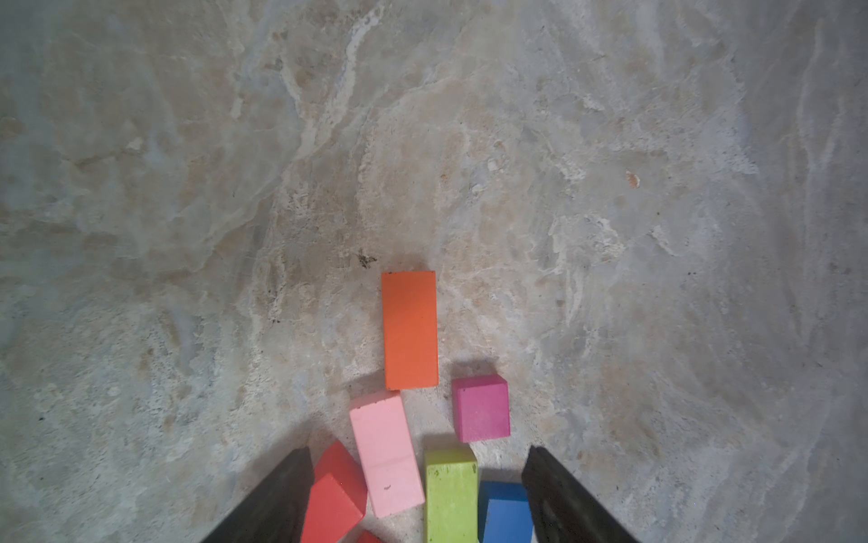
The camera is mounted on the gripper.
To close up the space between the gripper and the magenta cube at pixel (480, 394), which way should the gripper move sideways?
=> right
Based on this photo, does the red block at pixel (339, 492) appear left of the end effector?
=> yes
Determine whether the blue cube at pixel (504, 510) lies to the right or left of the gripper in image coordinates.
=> right
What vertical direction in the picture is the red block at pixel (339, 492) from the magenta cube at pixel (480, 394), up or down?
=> down
